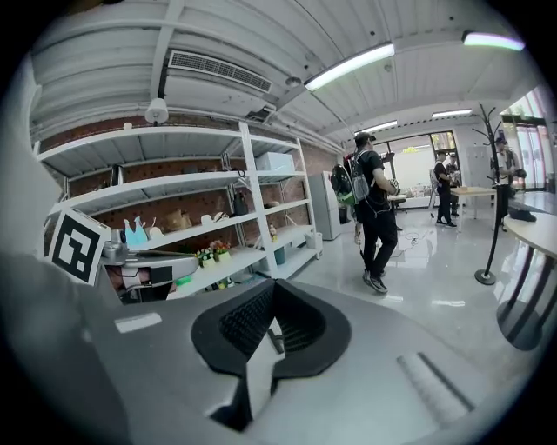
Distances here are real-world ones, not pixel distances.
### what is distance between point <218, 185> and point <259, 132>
1.47 m

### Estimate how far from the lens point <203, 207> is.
Around 1.49 m.

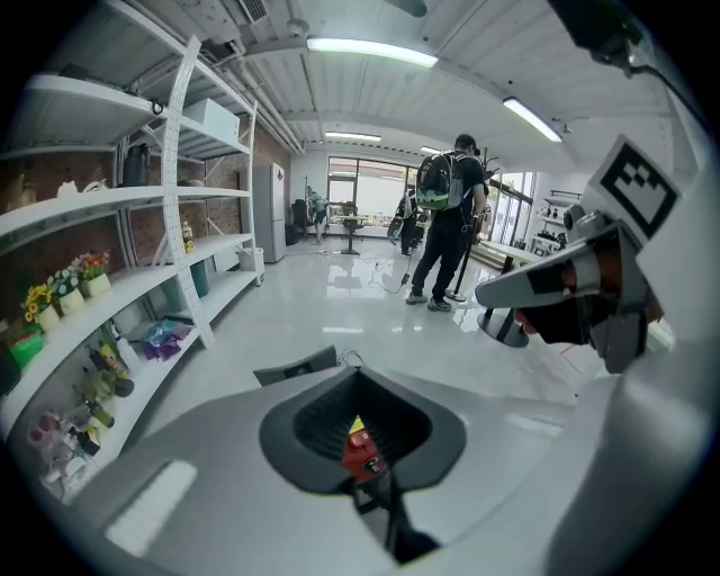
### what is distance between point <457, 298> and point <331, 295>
1.44 m

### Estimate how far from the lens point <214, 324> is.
Around 1.11 m.

